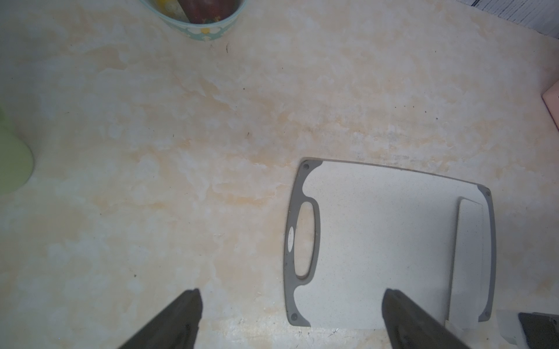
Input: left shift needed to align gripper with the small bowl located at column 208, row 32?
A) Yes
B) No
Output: A) Yes
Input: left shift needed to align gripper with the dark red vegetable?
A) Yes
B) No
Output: A) Yes
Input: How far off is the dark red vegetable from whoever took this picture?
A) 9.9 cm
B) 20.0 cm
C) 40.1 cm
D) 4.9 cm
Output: B) 20.0 cm
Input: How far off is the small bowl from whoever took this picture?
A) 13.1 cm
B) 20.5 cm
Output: B) 20.5 cm
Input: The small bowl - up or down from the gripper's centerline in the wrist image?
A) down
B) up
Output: B) up
